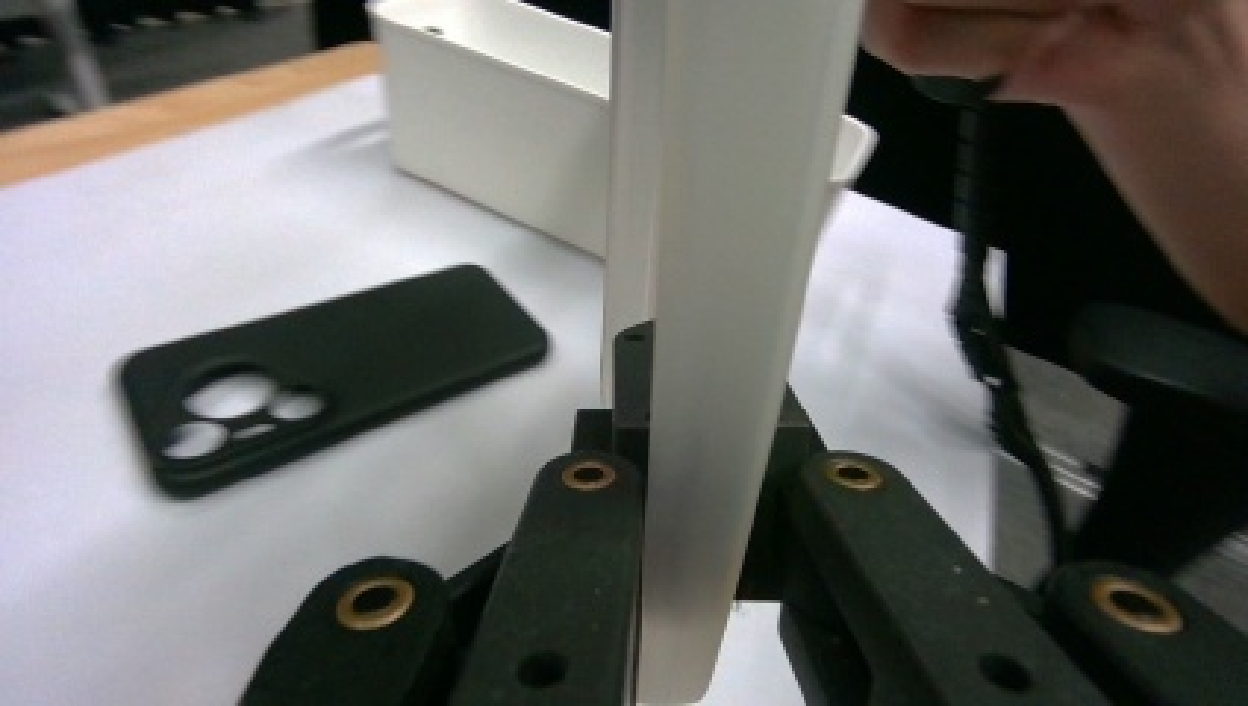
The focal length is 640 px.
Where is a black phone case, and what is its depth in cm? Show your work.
Location: (322, 378)
Edge pixels: (139, 434), (513, 301)
Size in the image = sqrt((513 - 139)^2 + (434 - 301)^2) = 397 px
Real size: about 15.9 cm
Distance from the camera = focal length * real size / size in the image = 640 * 15.9 / 397 = 25.6 cm
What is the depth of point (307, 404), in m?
0.251
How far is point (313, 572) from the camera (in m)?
0.212
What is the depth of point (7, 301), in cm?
27.2
